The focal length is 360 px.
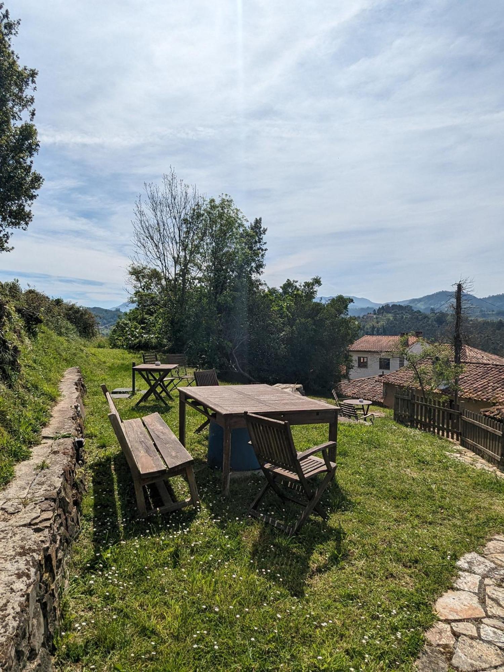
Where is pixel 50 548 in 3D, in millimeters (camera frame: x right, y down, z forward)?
(-1176, 1241, 2131)

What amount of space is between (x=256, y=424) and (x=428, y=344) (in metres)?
18.4

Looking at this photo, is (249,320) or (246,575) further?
(249,320)

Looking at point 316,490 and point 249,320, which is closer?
point 316,490

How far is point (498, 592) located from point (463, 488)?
2.20m

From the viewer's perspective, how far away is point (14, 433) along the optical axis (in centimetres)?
357

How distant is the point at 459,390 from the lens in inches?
693

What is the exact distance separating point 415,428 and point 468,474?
15.9 feet

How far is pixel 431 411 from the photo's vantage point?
369 inches

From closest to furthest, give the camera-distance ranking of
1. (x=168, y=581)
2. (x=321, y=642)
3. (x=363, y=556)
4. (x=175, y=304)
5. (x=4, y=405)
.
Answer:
(x=321, y=642) < (x=168, y=581) < (x=363, y=556) < (x=4, y=405) < (x=175, y=304)

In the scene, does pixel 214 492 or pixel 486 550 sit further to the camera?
pixel 214 492

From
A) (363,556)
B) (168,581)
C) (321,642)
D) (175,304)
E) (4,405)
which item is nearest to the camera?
(321,642)

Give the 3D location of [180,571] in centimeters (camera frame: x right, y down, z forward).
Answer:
(-52, 170, 264)

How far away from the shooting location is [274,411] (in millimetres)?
4074

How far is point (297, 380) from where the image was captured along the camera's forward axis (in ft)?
70.5

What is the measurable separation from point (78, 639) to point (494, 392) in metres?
20.3

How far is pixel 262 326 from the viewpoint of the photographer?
20.1 metres

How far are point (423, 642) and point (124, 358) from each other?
15835 millimetres

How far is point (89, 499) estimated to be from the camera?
3.63 m

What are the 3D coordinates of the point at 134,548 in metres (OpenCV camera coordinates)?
(-0.92, 1.65, 2.84)

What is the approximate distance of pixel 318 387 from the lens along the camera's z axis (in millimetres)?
22266

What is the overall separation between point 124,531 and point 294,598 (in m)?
1.51

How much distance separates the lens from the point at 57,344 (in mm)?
11516
